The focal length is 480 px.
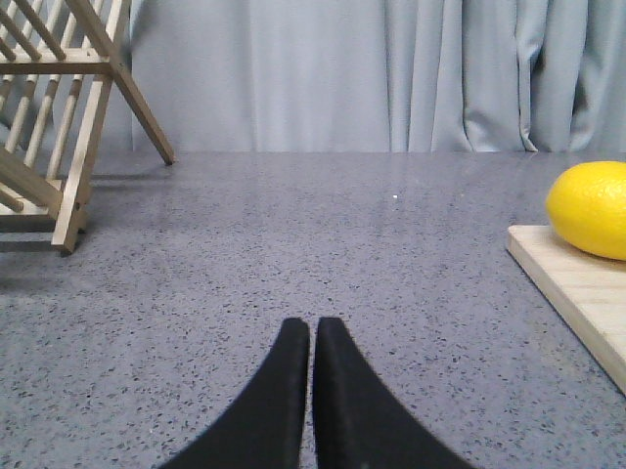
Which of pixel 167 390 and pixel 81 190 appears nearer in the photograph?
pixel 167 390

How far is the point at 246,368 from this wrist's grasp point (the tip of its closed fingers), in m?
0.15

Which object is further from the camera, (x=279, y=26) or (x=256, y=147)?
(x=256, y=147)

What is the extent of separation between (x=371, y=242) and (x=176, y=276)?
15.9 centimetres

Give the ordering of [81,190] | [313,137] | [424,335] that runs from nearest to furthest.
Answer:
[424,335]
[81,190]
[313,137]

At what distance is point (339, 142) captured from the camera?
70.7cm

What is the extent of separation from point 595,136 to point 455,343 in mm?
548

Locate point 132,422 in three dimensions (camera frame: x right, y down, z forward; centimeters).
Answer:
(-8.3, 9.5, 22.3)

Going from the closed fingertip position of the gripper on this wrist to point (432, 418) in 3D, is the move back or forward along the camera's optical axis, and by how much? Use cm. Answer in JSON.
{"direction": "forward", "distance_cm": 10.7}

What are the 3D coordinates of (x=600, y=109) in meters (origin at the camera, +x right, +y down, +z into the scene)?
(0.393, -0.144, 0.669)

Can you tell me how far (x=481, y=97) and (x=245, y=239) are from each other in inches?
17.08

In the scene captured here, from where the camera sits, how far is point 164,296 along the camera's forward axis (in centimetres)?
32.7

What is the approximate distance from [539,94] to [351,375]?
2.257ft

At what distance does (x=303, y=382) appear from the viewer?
0.09 metres

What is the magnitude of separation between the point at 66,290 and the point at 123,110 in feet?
1.38

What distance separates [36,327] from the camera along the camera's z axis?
0.29 meters

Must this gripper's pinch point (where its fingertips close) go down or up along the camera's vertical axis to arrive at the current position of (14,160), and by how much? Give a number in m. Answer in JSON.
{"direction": "up", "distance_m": 0.070}

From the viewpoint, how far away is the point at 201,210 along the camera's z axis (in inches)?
18.95

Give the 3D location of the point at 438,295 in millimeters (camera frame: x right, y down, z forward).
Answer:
(84, 54, 326)

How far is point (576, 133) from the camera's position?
0.69 metres

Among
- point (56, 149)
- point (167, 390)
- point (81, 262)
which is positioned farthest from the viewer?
point (56, 149)

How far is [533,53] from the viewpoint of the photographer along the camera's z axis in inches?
24.70

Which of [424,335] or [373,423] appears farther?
[424,335]

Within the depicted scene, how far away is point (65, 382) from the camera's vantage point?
248mm

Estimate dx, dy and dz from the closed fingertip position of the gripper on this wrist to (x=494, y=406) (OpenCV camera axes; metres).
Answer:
(0.086, 0.058, 0.114)

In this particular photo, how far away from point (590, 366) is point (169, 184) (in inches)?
17.91

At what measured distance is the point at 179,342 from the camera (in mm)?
279
